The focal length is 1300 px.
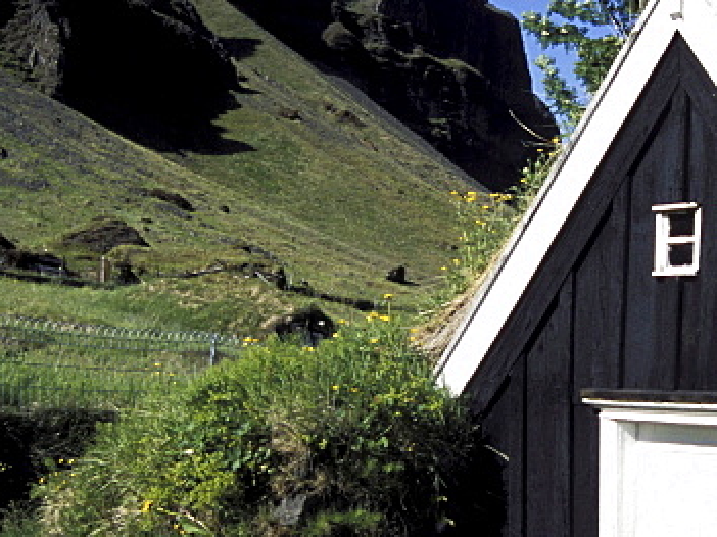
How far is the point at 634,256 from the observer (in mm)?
8728

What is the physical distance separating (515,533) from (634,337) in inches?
68.9

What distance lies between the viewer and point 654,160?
866cm

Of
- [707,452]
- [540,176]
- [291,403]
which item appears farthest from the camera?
[540,176]

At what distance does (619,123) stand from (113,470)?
5.31 meters

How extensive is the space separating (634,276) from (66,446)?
9299 millimetres

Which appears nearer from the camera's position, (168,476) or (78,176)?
(168,476)

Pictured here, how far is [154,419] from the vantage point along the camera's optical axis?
35.7 feet

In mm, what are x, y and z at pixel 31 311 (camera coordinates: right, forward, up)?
(-8169, 34649, -1028)

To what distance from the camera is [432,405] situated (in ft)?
31.5

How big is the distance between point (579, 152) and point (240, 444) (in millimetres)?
3182

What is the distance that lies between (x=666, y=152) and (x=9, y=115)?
241 ft

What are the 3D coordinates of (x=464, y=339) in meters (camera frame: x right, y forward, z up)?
(0.82, 9.92, -0.54)

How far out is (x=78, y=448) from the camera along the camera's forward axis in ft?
53.1

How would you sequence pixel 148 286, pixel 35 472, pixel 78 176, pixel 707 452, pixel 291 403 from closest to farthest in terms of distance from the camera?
pixel 707 452 → pixel 291 403 → pixel 35 472 → pixel 148 286 → pixel 78 176

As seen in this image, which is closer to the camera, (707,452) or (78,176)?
(707,452)

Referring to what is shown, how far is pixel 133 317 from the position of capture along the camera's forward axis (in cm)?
3853

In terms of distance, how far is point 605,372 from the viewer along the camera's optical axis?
28.9 ft

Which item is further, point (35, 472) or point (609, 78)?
point (35, 472)

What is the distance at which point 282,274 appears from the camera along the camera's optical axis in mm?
53393

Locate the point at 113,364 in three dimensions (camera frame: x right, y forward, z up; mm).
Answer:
(-3430, 19366, -1339)

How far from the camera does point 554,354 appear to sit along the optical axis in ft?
30.2

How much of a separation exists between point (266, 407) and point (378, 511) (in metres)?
1.22
